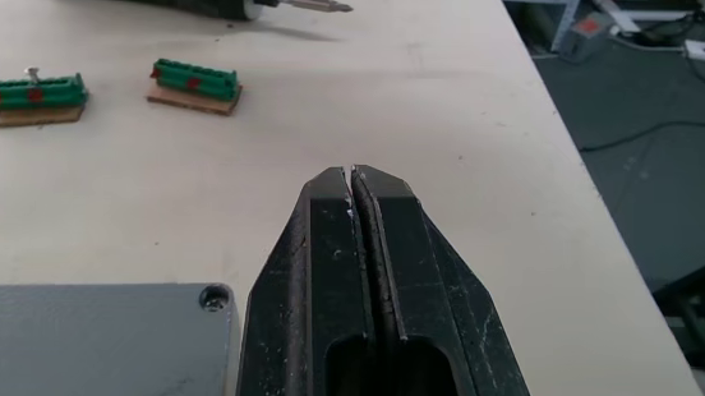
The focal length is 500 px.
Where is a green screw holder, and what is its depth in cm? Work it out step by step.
Location: (207, 82)
Endpoints: (153, 72), (238, 88)
Size in the image = √((238 - 153)² + (88 - 72)²) = 86 px
Real size ≈ 4.8 cm
Depth = focal length · real size / size in the image = 500 · 4.8 / 86 = 27.9 cm
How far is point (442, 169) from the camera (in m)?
0.243
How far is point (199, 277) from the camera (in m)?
0.196
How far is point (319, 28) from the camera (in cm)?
33.7
